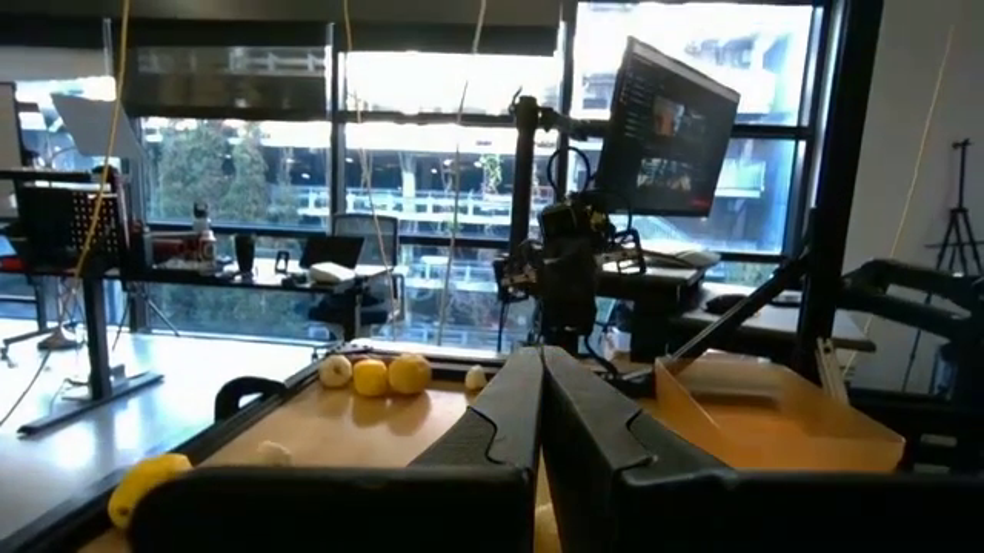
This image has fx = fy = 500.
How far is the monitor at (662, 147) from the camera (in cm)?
116.6
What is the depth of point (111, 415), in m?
2.475
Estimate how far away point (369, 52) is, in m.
3.376
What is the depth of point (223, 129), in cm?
346.4
